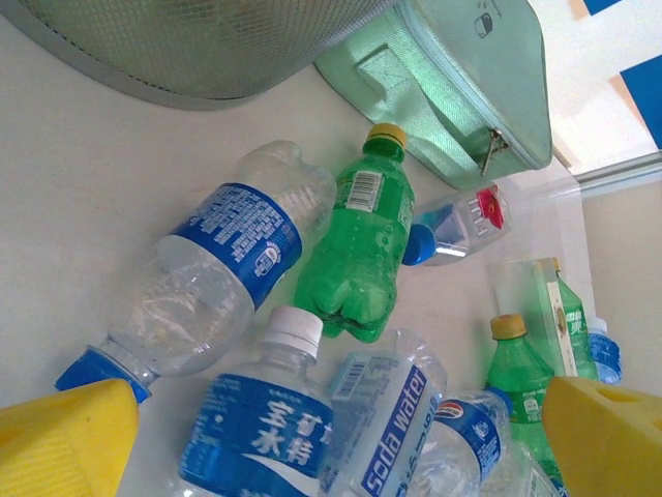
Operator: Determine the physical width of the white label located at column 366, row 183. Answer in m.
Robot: Around 0.017 m
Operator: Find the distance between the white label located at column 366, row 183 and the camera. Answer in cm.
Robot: Around 26.2 cm
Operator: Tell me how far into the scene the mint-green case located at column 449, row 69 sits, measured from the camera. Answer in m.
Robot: Around 0.291 m
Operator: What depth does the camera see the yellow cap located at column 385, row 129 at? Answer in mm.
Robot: Around 302 mm
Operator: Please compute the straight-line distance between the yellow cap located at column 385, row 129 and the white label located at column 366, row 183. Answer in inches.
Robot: Around 2.5 in
